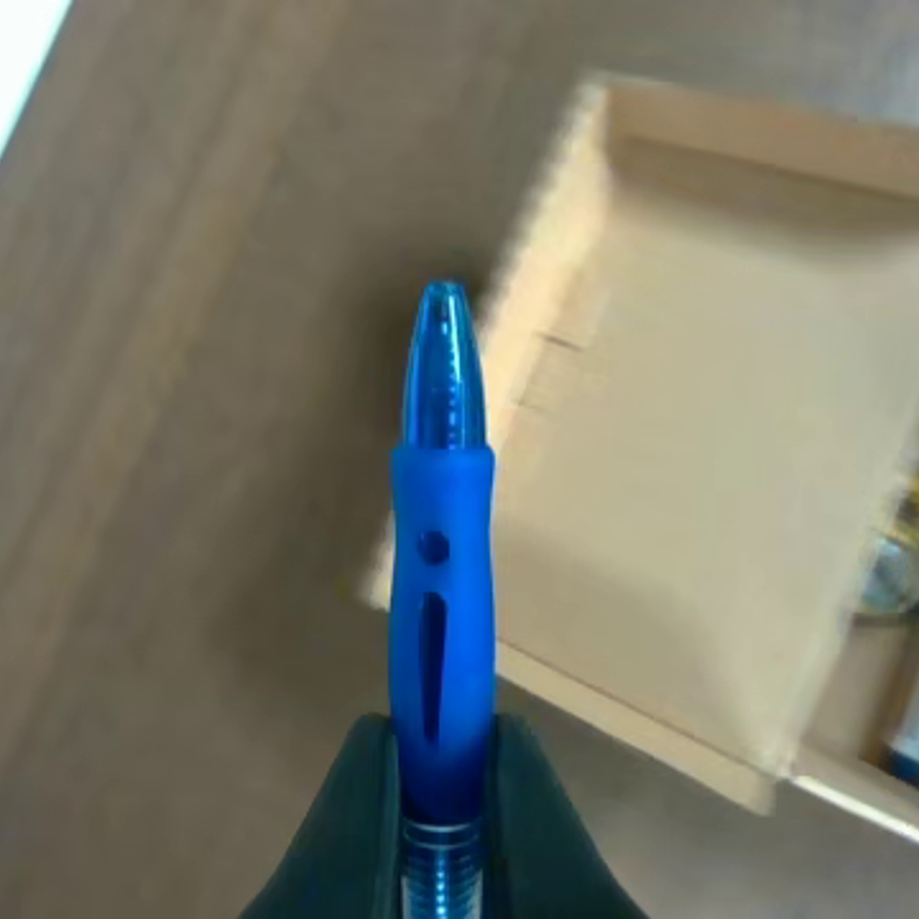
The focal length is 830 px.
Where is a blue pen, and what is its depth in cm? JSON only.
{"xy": [440, 629], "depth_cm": 8.3}
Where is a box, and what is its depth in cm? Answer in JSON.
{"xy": [769, 276], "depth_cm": 28.4}
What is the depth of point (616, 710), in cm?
27.4
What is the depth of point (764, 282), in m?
0.28
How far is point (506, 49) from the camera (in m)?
0.40
